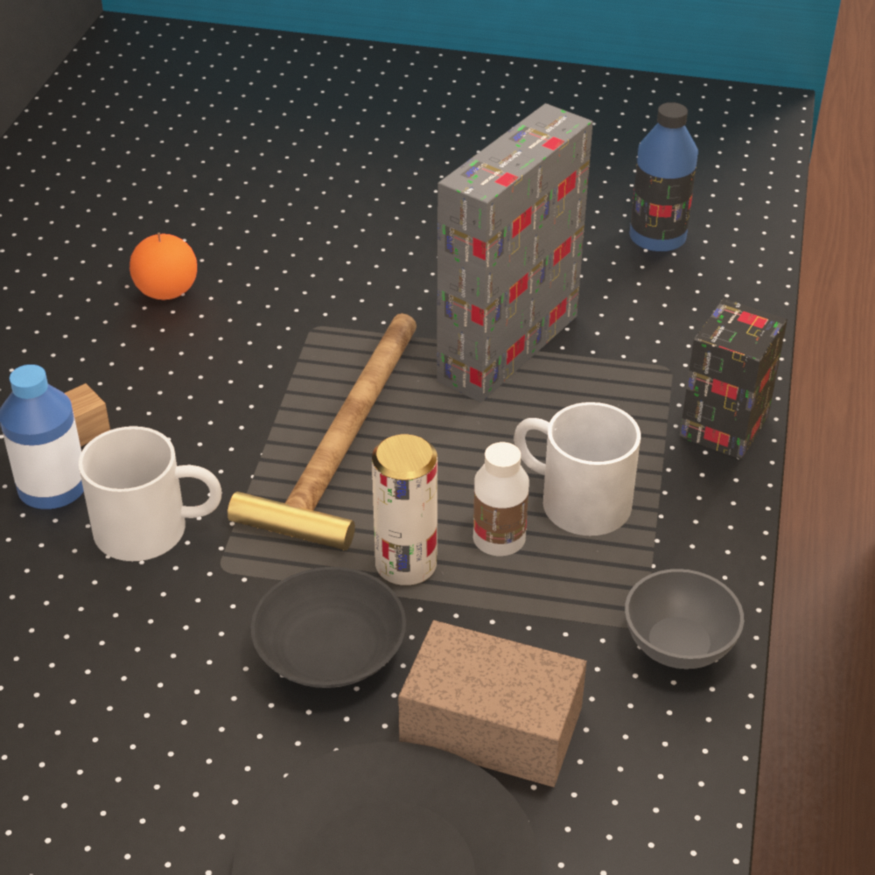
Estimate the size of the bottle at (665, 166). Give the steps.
Real size ~ 16.4 cm
Edges: (655, 250), (674, 102)
Size in pixels = sqrt((674 - 655)**2 + (250 - 102)**2) = 149 px
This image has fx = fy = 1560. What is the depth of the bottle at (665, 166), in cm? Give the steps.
Distance = focal length * real size / size in pixels = 1560 * 16.4 / 149 = 171.7 cm
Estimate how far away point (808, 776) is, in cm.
211.3
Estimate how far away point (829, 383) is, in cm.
272.0
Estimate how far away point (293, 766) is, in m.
1.20
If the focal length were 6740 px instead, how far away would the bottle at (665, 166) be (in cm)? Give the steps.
Distance = focal length * real size / size in pixels = 6740 * 16.4 / 149 = 741.9 cm
